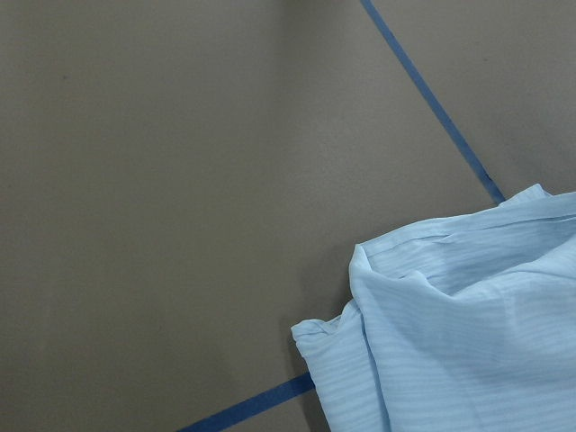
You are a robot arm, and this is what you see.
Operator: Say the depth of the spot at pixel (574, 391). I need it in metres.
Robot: ~0.251 m
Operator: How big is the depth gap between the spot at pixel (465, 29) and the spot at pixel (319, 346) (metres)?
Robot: ~0.146 m
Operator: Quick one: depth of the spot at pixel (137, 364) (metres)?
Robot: ~0.256 m
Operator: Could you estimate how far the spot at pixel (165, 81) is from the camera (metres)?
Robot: ~0.342 m
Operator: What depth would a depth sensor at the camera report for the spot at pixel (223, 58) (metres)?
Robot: ~0.356 m
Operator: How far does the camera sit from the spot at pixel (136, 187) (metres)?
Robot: ~0.302 m
